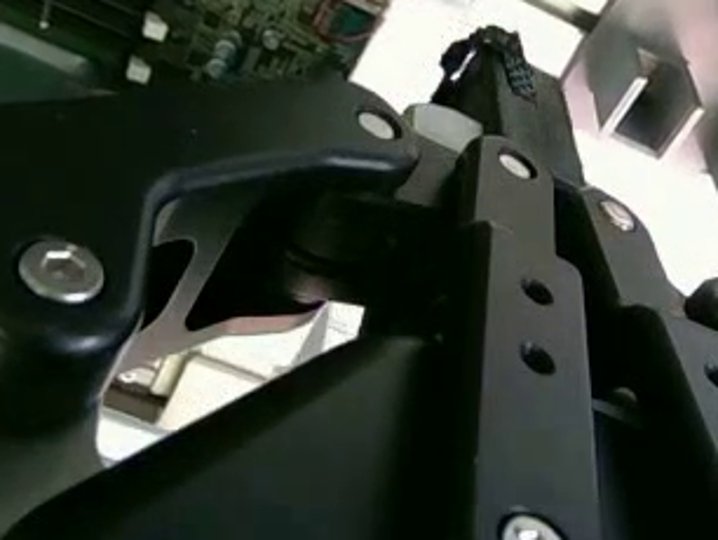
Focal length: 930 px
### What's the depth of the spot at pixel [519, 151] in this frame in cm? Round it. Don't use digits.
Thirteen centimetres.

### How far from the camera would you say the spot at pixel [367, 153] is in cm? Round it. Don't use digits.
Eleven centimetres.

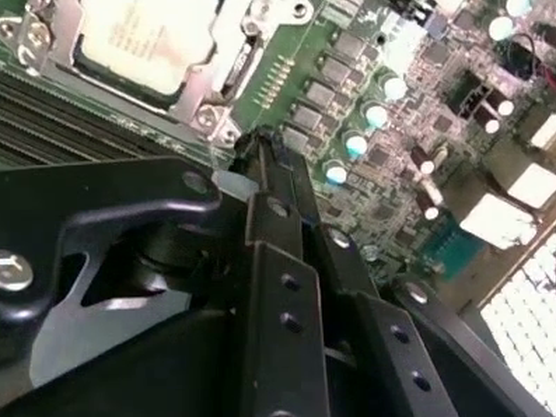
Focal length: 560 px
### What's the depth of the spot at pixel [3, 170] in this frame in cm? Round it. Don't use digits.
Nine centimetres.

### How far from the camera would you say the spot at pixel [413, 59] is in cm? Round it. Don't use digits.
Twenty-two centimetres.

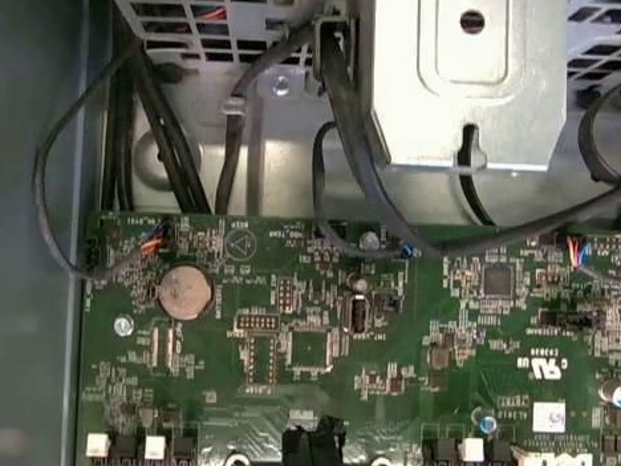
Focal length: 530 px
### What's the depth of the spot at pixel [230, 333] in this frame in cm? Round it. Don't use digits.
Twenty centimetres.

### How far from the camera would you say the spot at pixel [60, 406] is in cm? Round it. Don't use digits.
Nineteen centimetres.

